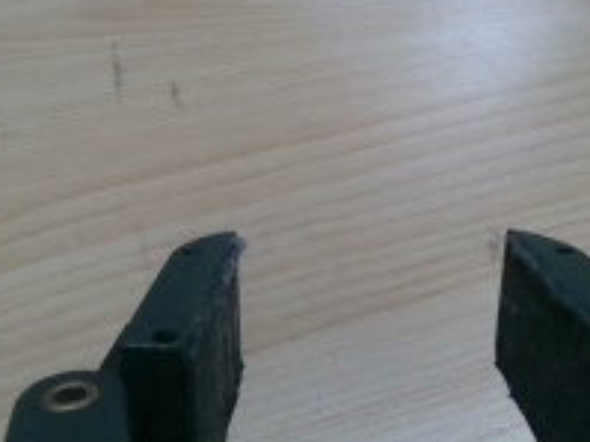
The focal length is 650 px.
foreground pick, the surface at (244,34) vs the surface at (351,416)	The surface at (351,416)
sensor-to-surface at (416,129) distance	24 cm
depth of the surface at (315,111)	24 cm
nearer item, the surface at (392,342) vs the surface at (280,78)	The surface at (392,342)
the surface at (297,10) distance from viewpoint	28 cm
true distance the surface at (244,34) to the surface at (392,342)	15 cm
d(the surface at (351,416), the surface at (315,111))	12 cm
